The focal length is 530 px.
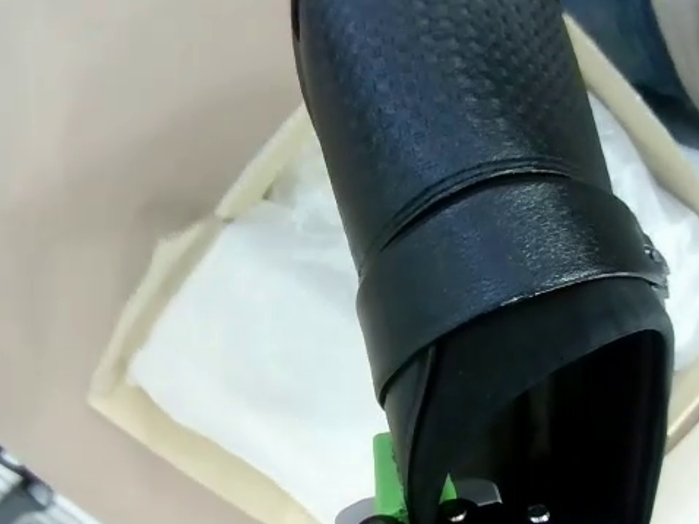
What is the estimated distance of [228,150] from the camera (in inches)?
14.82

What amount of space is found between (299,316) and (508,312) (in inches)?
13.09

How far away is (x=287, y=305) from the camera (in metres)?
0.41

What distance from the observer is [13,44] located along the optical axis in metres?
0.34

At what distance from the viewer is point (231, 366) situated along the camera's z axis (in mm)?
418

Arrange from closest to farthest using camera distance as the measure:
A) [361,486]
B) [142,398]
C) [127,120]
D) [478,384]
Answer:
1. [478,384]
2. [127,120]
3. [142,398]
4. [361,486]

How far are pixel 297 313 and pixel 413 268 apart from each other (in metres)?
0.32

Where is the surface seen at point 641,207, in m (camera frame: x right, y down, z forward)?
(0.189, -0.037, 0.308)

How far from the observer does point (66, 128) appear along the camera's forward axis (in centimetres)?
36.5

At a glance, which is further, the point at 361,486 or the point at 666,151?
the point at 361,486

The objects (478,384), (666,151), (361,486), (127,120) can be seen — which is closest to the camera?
(478,384)

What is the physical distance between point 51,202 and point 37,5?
16.3cm

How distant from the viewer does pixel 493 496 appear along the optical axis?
10.7cm

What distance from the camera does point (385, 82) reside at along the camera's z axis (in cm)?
10.5

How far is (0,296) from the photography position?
39.5 centimetres

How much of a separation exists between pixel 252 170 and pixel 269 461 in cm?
27.9

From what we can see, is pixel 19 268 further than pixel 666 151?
Yes

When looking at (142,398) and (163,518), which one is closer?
(142,398)

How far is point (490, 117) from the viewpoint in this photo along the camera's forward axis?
0.10 meters

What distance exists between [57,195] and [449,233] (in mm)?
382

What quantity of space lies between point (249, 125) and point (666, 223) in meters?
0.30

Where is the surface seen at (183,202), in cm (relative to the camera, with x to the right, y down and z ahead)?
(-12.4, -4.5, 38.5)

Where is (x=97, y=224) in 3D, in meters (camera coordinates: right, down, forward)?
(-0.198, -0.031, 0.385)
